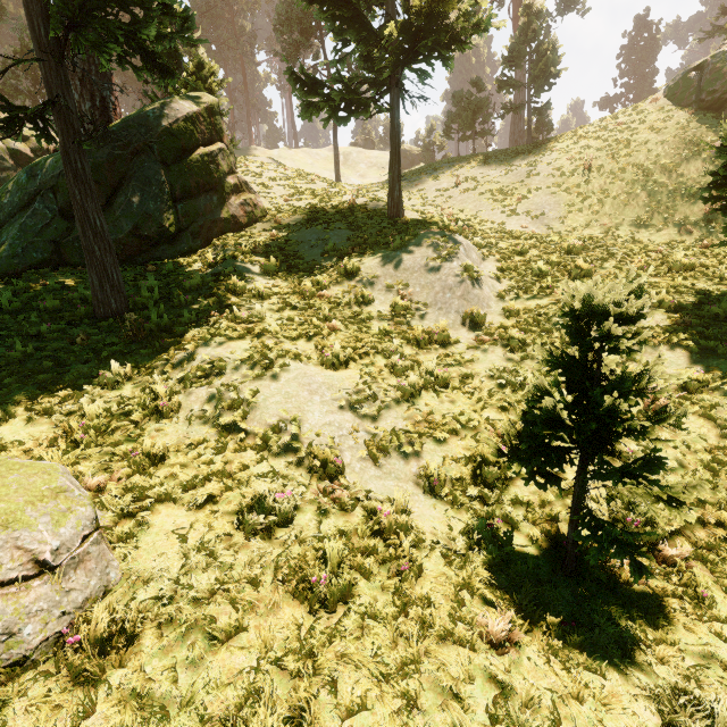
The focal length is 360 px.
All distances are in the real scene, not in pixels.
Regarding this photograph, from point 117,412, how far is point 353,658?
5.29m

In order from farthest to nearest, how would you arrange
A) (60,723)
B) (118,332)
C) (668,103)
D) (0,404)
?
(668,103), (118,332), (0,404), (60,723)

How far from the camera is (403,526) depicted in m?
4.41

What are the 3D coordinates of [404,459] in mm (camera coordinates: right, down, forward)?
(692, 1601, 6062)

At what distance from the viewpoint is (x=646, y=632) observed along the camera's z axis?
3.88m

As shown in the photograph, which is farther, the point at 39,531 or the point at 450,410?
the point at 450,410

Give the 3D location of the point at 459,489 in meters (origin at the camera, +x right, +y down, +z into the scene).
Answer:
(1.50, 1.96, 5.69)

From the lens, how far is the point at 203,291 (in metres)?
10.6

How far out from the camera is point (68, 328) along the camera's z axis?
8.48m

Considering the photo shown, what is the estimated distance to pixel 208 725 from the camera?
8.34 feet

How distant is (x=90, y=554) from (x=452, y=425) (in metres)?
5.36

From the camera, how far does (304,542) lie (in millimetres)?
4125

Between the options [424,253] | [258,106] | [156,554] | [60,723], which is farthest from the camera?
[258,106]

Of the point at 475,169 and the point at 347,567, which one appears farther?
the point at 475,169

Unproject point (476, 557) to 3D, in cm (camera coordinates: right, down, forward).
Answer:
(141, 242, 454)

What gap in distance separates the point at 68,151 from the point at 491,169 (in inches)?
938

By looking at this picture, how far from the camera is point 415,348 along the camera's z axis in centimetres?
889

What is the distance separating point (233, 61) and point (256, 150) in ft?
60.1

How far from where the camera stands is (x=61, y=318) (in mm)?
9078

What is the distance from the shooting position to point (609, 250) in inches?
464

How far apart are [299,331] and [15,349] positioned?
572 centimetres

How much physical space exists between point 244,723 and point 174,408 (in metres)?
4.67

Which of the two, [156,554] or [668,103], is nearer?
[156,554]
